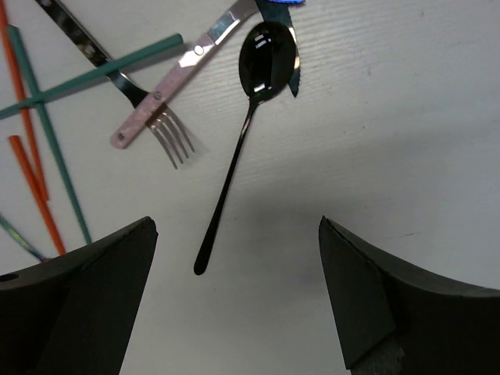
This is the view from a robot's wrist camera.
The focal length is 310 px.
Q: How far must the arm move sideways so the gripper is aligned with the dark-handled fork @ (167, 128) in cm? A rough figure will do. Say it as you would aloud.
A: Left by six centimetres
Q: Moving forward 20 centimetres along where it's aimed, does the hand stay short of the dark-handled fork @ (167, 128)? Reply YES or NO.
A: NO
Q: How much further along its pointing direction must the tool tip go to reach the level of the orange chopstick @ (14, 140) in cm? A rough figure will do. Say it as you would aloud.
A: Twelve centimetres
